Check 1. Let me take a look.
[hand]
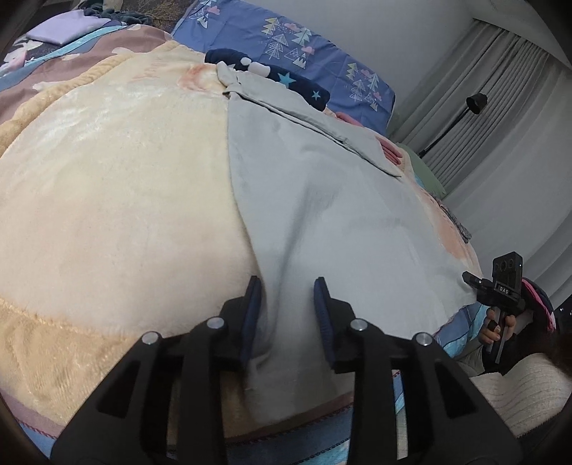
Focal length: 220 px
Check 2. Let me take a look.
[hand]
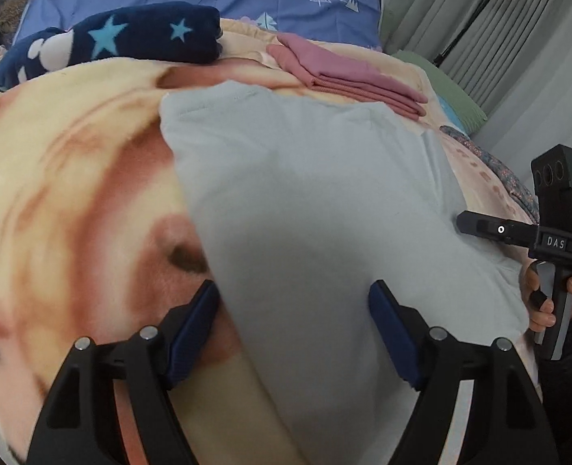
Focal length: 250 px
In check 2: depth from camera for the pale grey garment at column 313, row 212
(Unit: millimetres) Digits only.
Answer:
131
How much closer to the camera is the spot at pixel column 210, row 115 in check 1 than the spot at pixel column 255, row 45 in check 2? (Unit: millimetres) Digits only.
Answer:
176
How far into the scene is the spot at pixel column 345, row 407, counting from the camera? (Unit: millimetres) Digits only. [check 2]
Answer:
87
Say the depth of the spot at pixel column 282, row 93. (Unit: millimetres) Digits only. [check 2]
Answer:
218
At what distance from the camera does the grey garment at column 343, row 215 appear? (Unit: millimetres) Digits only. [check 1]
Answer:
208
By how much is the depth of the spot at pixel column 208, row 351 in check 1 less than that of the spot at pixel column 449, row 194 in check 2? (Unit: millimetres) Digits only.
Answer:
124
